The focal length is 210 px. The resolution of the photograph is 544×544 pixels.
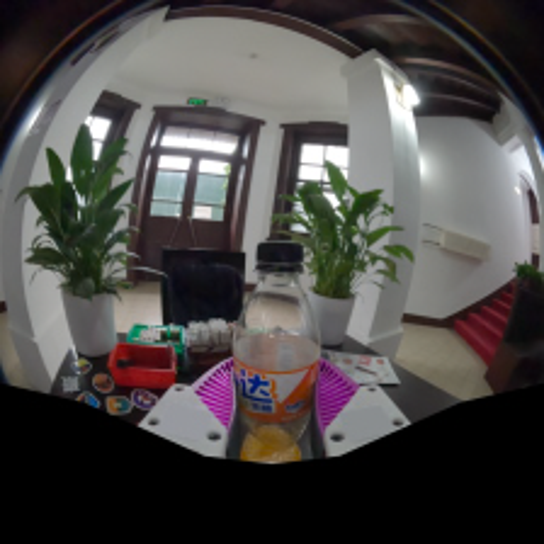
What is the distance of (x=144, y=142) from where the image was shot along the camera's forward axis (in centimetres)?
244.2

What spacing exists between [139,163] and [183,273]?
9.531 ft

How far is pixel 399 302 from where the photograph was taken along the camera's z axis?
136.3 centimetres

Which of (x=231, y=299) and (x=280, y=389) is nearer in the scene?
(x=280, y=389)

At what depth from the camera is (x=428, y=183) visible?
237.2 cm

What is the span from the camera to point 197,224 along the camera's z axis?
349.0 centimetres

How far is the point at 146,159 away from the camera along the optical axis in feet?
8.365

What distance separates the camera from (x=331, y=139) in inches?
125.26

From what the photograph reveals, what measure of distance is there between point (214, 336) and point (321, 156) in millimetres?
3765

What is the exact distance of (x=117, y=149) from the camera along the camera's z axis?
28.8 centimetres

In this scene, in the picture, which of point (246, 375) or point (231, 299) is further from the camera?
point (231, 299)

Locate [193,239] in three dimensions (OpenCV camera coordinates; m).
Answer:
(-1.403, -0.552, 3.502)

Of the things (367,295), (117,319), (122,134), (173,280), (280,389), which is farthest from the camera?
(122,134)

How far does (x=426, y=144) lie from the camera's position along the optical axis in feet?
7.373

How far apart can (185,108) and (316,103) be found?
2.236 m

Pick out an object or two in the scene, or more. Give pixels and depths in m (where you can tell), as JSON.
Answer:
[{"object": "dark chair", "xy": [202, 285], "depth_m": 0.912}, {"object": "red box", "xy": [142, 365]}, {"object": "table", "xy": [414, 387], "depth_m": 0.392}, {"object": "clear plastic bottle", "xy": [275, 341]}, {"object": "white pillar", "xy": [384, 171], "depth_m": 1.139}]

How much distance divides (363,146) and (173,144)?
3249 millimetres

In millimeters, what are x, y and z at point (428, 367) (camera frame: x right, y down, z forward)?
(1527, 955, 1477)
